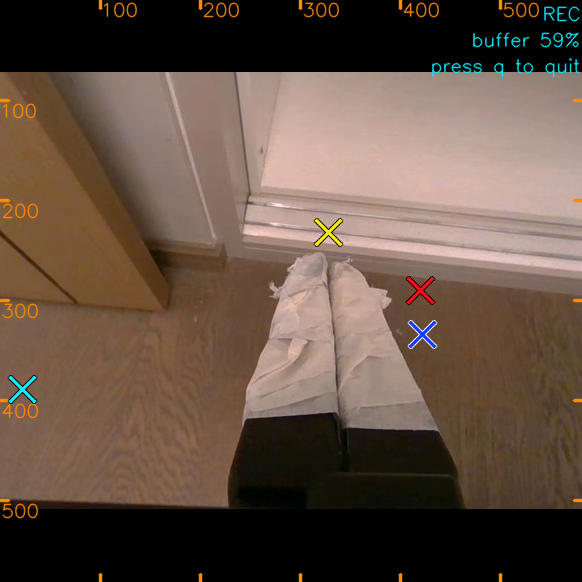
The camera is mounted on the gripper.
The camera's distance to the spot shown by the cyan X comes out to 70 cm.
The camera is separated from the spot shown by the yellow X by 75 cm.
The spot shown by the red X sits 78 cm from the camera.
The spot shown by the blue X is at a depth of 75 cm.
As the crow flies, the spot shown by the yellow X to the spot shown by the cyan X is 57 cm.
